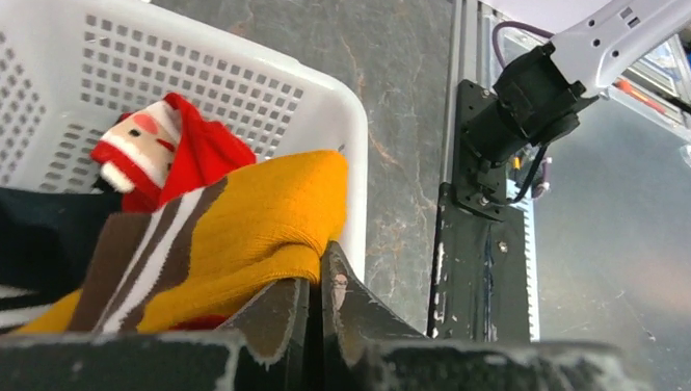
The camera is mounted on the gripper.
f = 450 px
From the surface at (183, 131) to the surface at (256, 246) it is 21 centimetres.
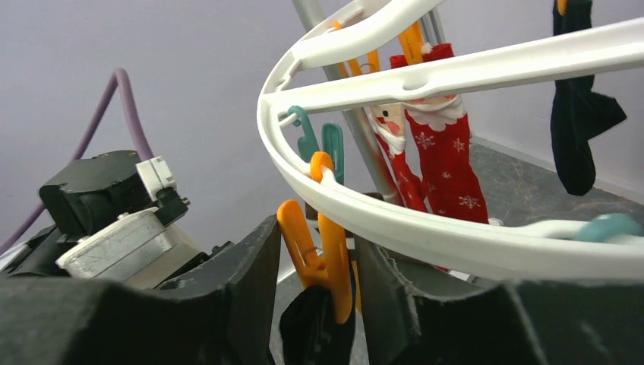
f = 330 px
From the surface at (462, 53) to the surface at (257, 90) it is 43 centimetres.
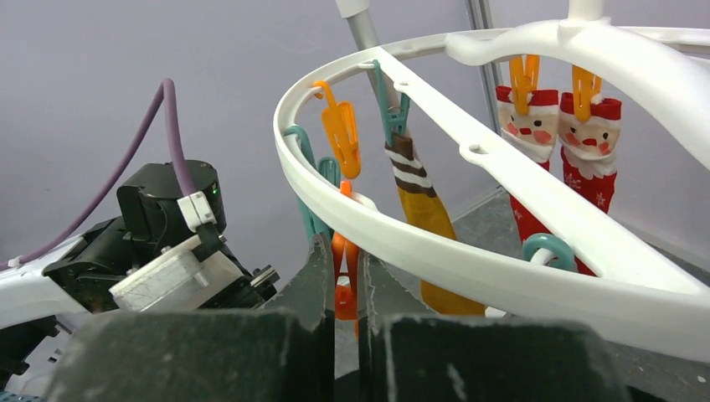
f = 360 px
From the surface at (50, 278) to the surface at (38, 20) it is 42 centimetres.
